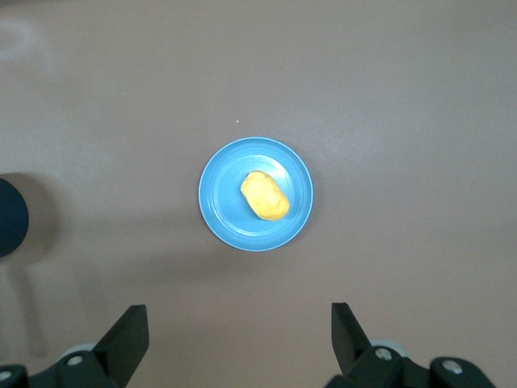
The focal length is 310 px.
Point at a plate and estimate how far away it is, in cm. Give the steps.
Pixel: (222, 214)
Opposite edges: (198, 194), (313, 194)
Apparent span = 313 − 198 = 115 px
Actual span ≈ 19.8 cm
Distance = focal length × actual span / apparent span = 310 × 19.8 / 115 = 53.4 cm
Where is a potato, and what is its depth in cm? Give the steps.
Pixel: (266, 196)
Opposite edges: (248, 175), (280, 218)
Apparent span = √((280 − 248)² + (218 − 175)²) = 54 px
Actual span ≈ 8.9 cm
Distance = focal length × actual span / apparent span = 310 × 8.9 / 54 = 51.1 cm
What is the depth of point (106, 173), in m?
0.567
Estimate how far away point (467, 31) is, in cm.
52.5
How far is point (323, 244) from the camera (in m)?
0.560
